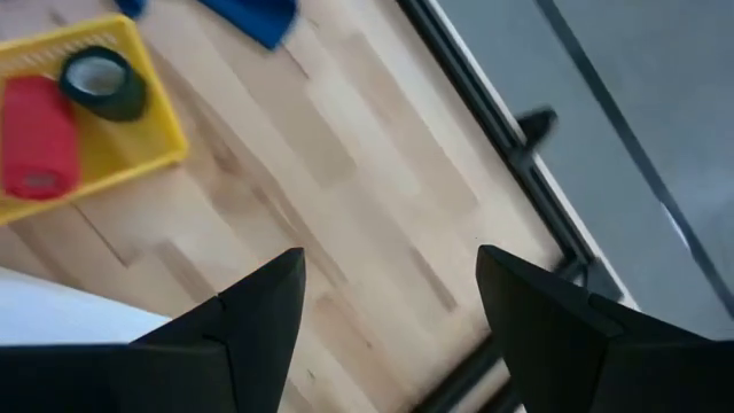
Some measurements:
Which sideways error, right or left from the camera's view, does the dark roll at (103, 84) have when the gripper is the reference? left
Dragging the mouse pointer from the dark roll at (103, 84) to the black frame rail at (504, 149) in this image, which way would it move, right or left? right
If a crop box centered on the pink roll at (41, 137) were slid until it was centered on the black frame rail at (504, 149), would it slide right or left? right
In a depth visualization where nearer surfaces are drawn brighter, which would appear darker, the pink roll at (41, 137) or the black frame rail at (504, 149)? the black frame rail
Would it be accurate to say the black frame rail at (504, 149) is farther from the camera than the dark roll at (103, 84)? yes
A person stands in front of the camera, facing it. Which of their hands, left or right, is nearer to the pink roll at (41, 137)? right
